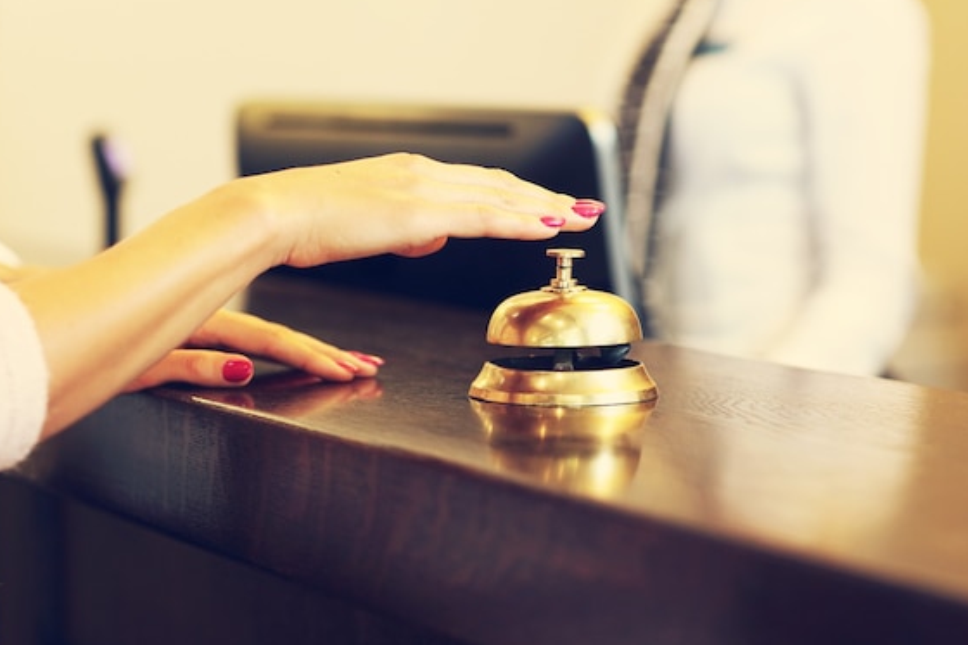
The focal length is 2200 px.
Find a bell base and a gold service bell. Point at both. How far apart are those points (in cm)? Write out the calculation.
Bell base: pixel (562, 384), depth ≈ 104.1 cm
Gold service bell: pixel (564, 346), depth ≈ 103.7 cm
Difference in the image plane ≈ 1.8 cm
Depth difference = 104.1 − 103.7 = 0.4 cm
Straight-line distance = √(difference in the image plane² + depth difference²) = √(1.8² + 0.4²) = 1.8 cm
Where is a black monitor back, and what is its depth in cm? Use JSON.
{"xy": [472, 142], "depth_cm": 149.6}
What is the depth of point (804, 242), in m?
1.978
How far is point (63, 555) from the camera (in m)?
1.350
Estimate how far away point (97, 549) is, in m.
1.315
